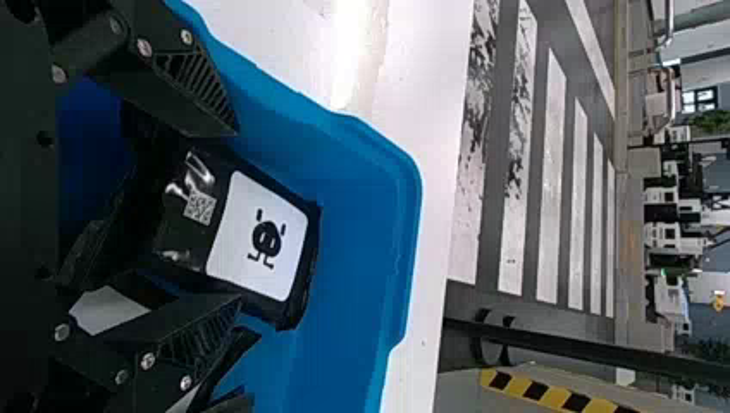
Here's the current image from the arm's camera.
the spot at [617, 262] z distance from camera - 5.46 m
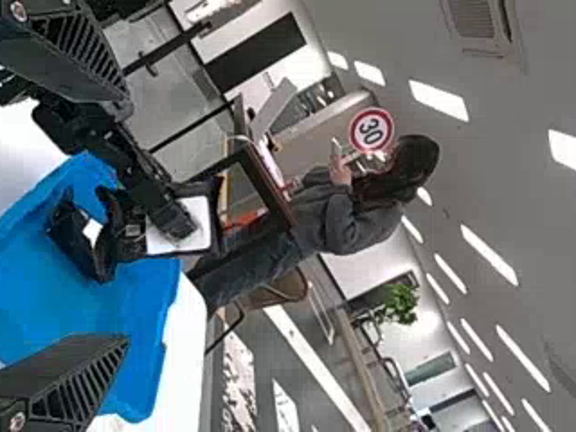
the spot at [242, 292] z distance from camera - 1.55 m
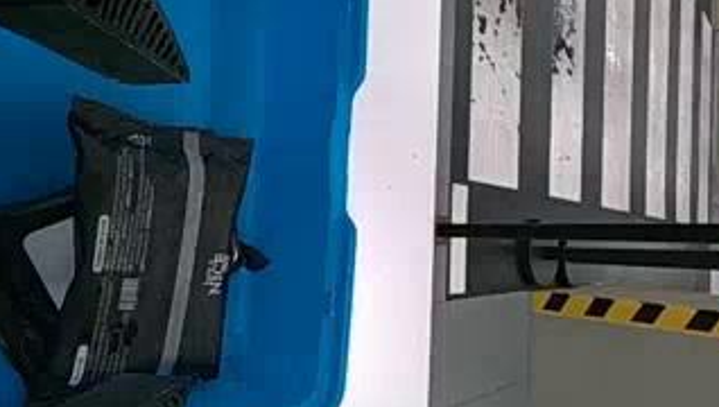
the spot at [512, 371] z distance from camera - 2.09 m
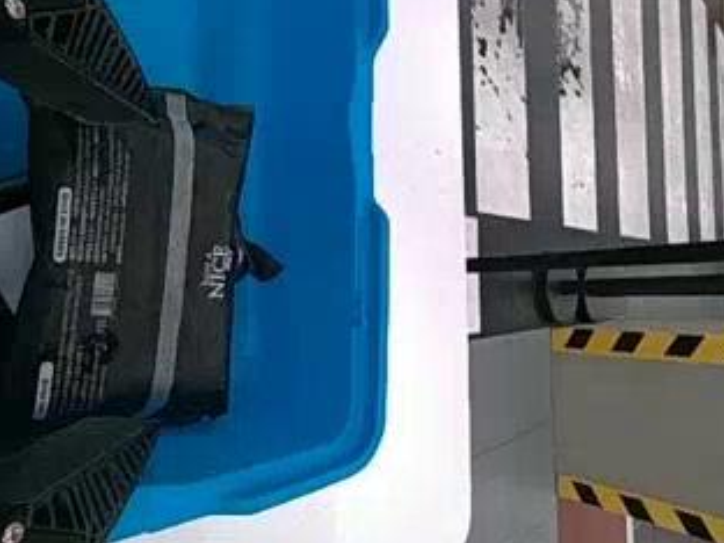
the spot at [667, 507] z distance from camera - 1.90 m
